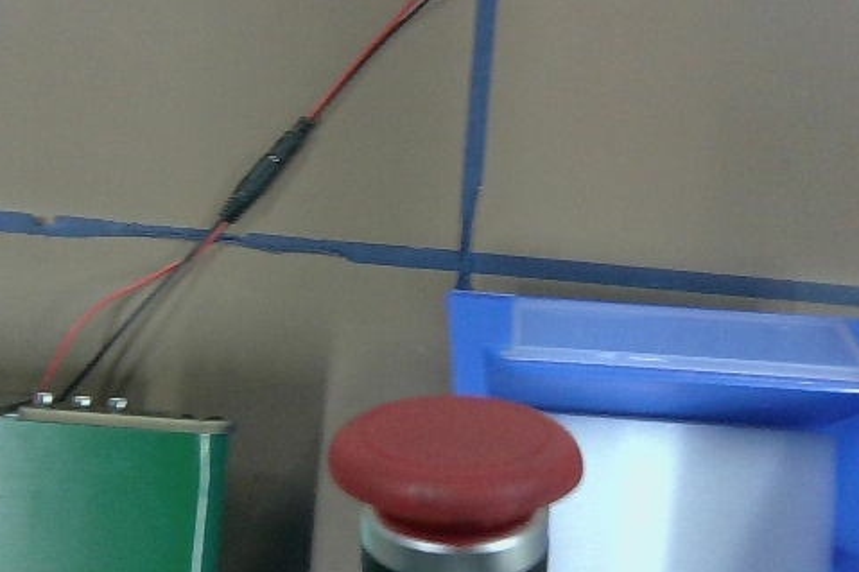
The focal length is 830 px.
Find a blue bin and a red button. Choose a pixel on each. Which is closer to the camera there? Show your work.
Blue bin: at (847, 379), depth ≈ 34.1 cm
Red button: at (452, 468), depth ≈ 12.8 cm
Depths: 12.8 < 34.1
Closer: red button
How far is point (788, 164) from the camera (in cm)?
40.6
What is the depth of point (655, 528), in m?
0.377
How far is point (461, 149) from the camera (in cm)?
39.8
